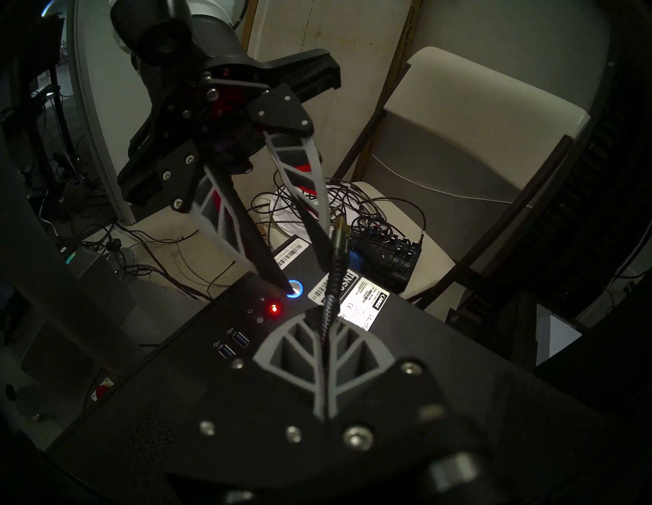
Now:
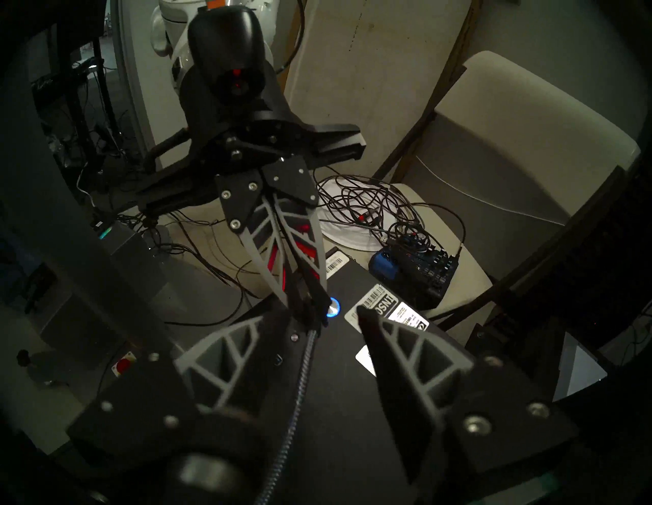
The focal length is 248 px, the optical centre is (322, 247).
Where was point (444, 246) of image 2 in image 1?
[407, 235]
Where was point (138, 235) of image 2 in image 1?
[103, 257]
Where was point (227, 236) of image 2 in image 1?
[194, 251]
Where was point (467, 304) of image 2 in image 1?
[433, 286]
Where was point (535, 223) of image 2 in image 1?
[492, 206]
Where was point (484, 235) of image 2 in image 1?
[445, 223]
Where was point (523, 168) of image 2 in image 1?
[471, 153]
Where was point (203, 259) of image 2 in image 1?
[171, 277]
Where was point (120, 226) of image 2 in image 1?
[84, 250]
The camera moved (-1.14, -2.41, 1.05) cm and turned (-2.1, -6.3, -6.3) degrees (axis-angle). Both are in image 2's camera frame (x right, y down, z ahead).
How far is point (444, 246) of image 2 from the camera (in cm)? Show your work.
Match in image 1: (407, 235)
Lens distortion: small
Without the rotation = (407, 235) rotated by (2.1, 6.3, 6.3) degrees = (440, 237)
Disparity in y = 237 - 246 = -9 px, too small to triangulate
Estimated depth ≈ 60.9 cm
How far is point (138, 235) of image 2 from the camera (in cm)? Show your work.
Match in image 1: (103, 257)
Lens distortion: too large to triangulate
Estimated depth ≈ 64.5 cm
